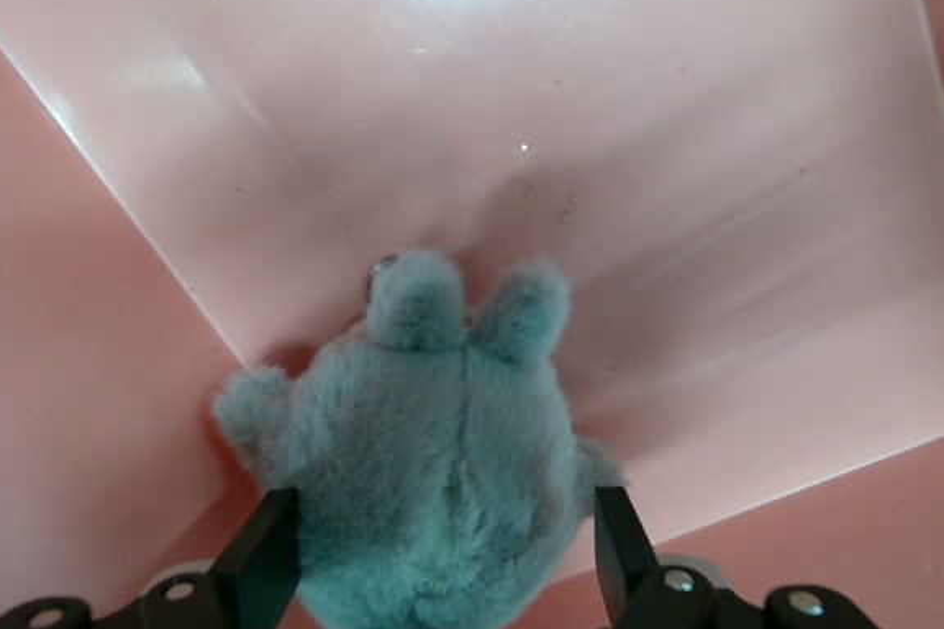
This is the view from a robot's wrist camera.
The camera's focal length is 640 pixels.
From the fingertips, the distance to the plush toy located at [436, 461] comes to 3 centimetres.
